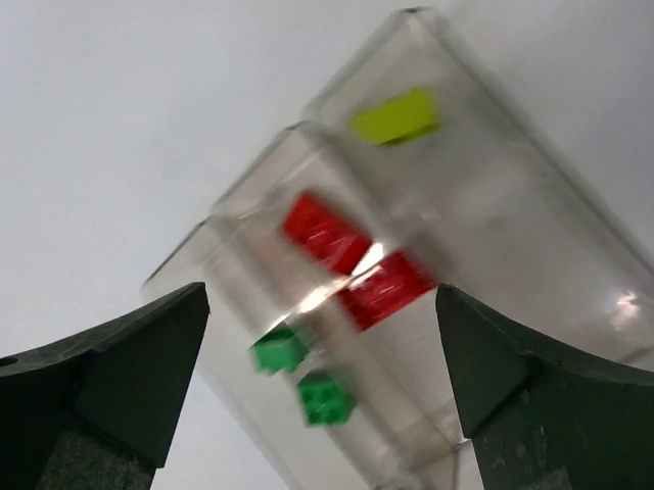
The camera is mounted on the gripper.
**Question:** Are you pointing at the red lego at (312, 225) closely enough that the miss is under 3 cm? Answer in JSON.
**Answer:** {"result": false}

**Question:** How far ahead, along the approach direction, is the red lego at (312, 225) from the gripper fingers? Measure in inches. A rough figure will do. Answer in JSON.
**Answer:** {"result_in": 4}

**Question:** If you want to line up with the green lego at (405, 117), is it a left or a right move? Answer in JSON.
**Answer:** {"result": "right"}

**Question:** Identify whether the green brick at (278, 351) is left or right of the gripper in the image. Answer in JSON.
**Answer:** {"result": "left"}

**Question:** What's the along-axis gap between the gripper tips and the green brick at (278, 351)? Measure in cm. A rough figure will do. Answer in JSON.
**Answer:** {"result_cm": 4}

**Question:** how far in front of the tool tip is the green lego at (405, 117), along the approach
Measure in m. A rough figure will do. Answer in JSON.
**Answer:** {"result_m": 0.11}

